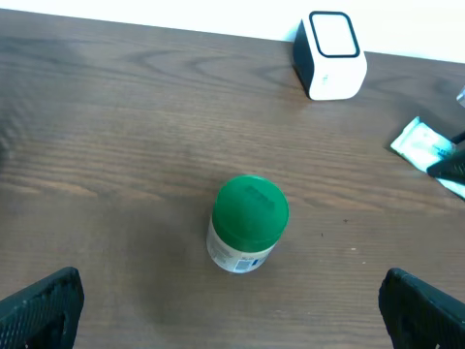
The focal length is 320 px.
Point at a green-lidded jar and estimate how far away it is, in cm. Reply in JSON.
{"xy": [249, 219], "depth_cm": 26.6}
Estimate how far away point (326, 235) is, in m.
0.364
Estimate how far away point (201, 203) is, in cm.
36.4
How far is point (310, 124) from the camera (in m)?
0.465
